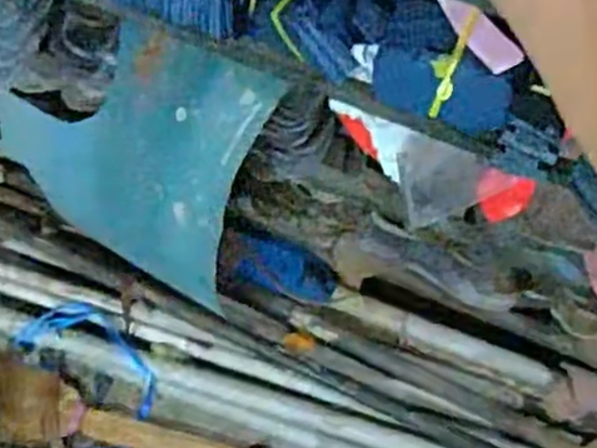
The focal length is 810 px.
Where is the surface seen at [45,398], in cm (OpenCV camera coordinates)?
(-44.1, 30.5, 144.7)

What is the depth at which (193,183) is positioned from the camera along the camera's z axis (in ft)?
3.588

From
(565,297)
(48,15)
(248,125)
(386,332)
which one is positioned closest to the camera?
(248,125)

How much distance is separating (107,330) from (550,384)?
0.745m

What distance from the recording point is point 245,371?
140.8cm

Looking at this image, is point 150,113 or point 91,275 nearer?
point 150,113

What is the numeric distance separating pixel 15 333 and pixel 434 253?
0.750 metres

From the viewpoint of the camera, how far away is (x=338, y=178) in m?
1.299

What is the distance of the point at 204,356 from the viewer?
55.24 inches

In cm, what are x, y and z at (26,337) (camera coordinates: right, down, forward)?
(-47.5, 19.8, 144.9)

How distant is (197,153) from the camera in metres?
1.077

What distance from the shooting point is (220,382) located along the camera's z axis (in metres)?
1.418

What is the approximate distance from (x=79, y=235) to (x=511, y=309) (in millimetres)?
741

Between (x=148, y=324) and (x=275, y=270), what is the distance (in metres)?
0.242

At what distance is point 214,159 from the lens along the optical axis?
3.477ft

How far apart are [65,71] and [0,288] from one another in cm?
48.5

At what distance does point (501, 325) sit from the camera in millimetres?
1307

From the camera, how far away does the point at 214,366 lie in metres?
1.408

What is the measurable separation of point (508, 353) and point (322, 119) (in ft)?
1.710

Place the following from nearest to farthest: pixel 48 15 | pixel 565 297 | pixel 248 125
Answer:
1. pixel 248 125
2. pixel 48 15
3. pixel 565 297

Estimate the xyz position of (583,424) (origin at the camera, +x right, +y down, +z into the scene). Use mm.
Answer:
(455, 321, 1285)
